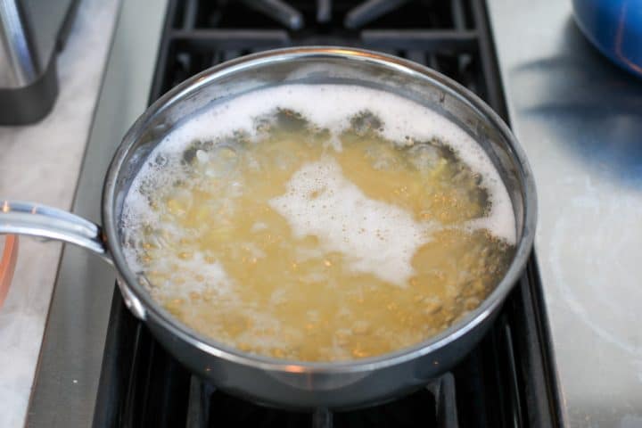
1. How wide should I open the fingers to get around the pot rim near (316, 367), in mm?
245
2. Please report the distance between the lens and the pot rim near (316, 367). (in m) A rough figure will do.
0.66
